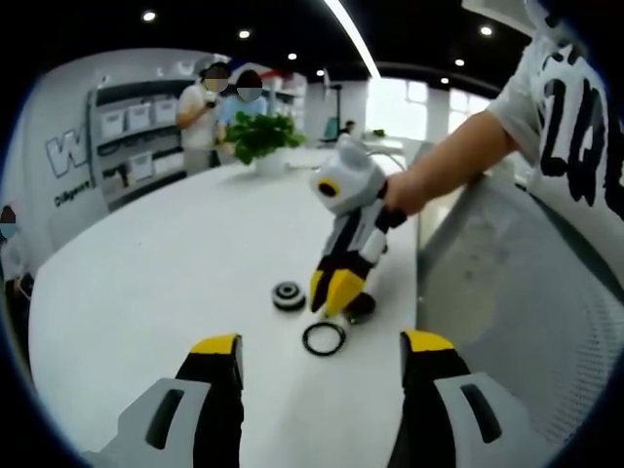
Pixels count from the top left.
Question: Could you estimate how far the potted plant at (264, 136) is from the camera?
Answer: 75.5 centimetres.

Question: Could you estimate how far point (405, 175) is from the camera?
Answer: 25.7 centimetres.

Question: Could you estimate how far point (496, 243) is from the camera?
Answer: 19.4 centimetres.

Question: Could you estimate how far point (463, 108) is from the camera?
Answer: 338.0 centimetres.

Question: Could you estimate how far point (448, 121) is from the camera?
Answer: 371.2 centimetres.

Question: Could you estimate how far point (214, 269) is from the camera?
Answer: 31.5 centimetres.

